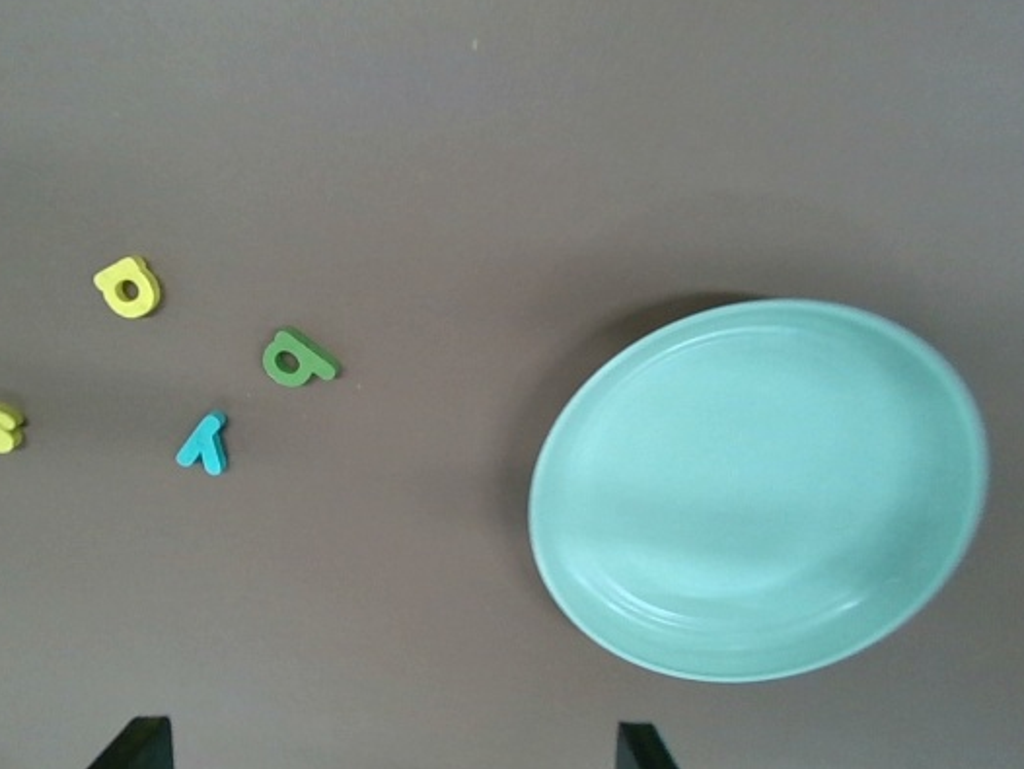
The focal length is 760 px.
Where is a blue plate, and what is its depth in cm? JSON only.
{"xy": [760, 489], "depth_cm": 36.0}
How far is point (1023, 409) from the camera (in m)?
0.335
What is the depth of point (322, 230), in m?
0.332
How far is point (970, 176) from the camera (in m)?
0.297
